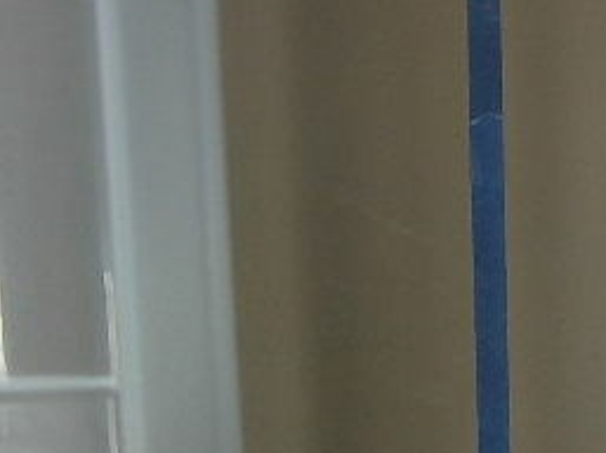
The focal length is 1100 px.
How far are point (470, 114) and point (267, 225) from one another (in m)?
0.07

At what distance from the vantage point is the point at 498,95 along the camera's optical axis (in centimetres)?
34.1

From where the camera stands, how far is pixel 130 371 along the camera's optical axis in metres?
0.20

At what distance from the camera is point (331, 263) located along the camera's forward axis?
0.34m

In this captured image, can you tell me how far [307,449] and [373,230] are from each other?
0.239 ft

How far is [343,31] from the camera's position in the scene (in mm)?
343

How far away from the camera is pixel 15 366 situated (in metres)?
0.34

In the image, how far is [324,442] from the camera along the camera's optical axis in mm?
348

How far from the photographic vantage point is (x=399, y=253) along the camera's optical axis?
13.55 inches

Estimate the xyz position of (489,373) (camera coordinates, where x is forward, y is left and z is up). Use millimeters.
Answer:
(344, -59, -47)

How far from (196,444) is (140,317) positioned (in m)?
0.03

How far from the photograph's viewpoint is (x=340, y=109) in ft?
1.13

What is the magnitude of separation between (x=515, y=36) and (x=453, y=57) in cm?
2.0

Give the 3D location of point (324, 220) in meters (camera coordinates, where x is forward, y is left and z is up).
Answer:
(0.345, -0.007, 0.002)

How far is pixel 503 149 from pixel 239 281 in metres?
0.09

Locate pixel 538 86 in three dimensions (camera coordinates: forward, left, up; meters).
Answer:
(0.340, -0.074, 0.044)

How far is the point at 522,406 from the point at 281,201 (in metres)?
0.10

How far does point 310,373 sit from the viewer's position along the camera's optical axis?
13.67 inches
